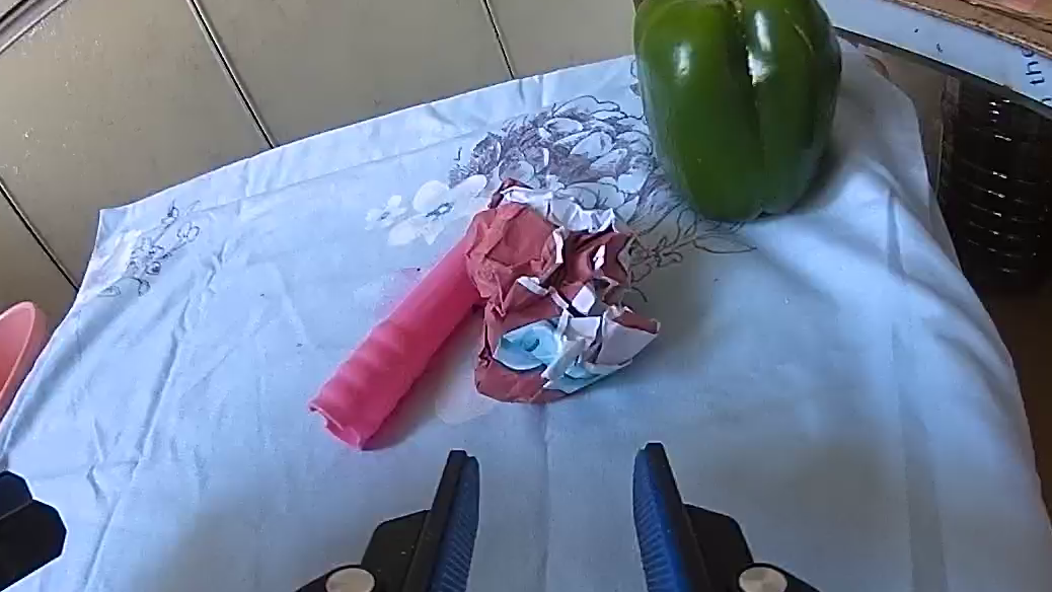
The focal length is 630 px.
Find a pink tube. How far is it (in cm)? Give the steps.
Position in the image: (385, 366)
Edges: (382, 321), (429, 361)
Apparent size = sqrt((429 - 382)^2 + (361 - 321)^2) = 62 px
Real size ≈ 2.2 cm
Distance = focal length * real size / apparent size = 630 * 2.2 / 62 = 22.4 cm
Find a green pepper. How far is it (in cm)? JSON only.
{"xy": [740, 69], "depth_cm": 18.6}
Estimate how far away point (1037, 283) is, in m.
0.54
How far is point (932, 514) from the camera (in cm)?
13.1
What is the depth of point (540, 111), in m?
0.32
